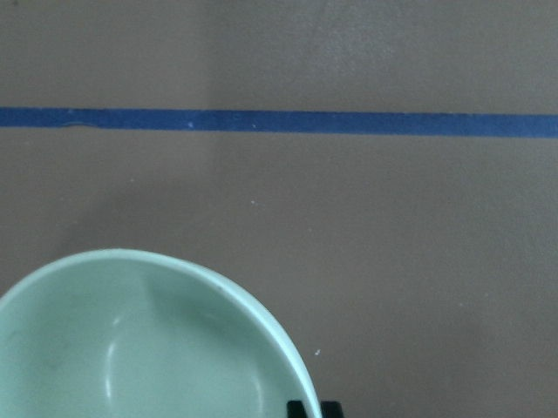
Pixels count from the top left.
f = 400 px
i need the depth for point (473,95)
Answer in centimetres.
17.7 centimeters.
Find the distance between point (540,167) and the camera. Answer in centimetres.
17.4 centimeters.
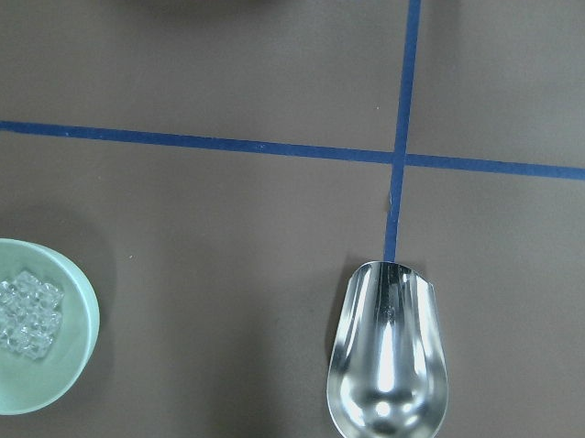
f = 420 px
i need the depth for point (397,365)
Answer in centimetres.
34.4 centimeters.
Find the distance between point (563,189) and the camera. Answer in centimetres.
36.0 centimeters.
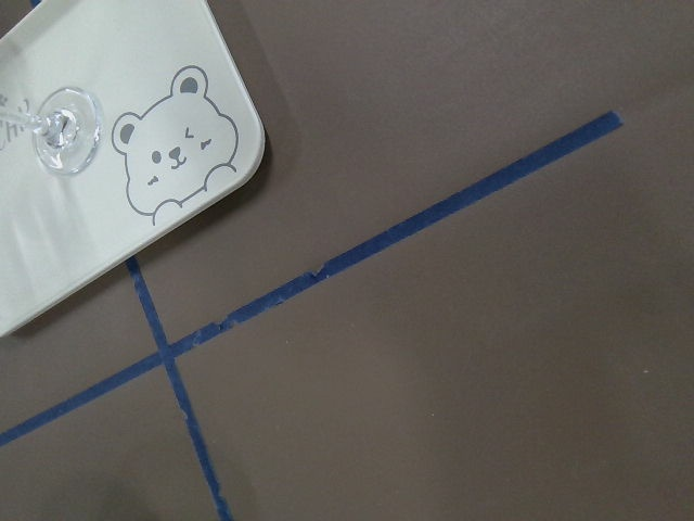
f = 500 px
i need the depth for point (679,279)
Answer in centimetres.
25.4 centimeters.
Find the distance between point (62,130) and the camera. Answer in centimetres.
39.8 centimeters.
